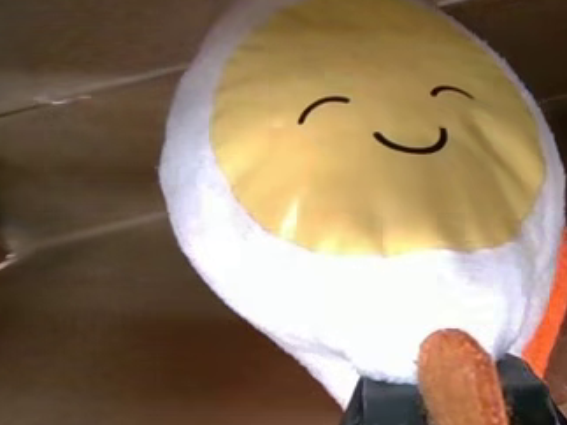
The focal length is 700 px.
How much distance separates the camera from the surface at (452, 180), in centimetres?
9.5cm
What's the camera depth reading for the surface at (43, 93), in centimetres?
21.2cm
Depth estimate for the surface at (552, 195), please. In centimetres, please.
10.5cm
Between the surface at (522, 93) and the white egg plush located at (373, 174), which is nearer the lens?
the white egg plush located at (373, 174)
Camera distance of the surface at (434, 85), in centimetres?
10.9cm
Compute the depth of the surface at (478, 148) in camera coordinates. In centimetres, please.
10.2cm
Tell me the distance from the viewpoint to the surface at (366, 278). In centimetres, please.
8.6cm
